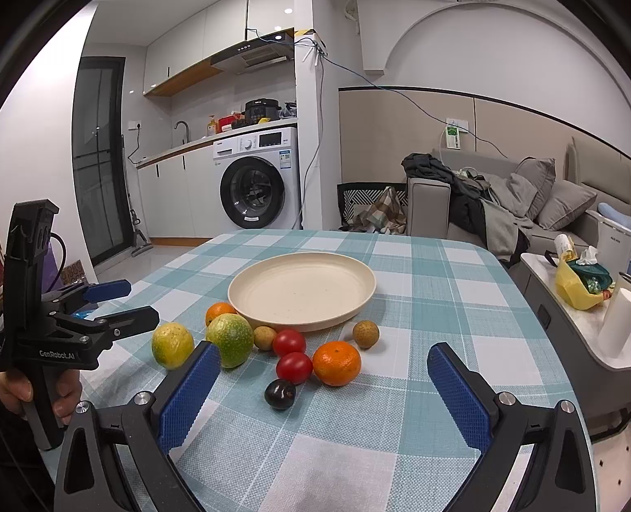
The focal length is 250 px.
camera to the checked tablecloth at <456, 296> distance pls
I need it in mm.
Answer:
308 mm
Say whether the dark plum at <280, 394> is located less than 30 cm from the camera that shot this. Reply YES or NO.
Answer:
YES
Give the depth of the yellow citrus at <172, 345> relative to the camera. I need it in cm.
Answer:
20.0 cm
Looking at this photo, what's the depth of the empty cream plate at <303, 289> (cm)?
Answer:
35.2 cm
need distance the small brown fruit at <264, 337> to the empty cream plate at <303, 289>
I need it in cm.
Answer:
12.7 cm
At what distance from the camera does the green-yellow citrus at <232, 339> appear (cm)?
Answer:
20.5 cm
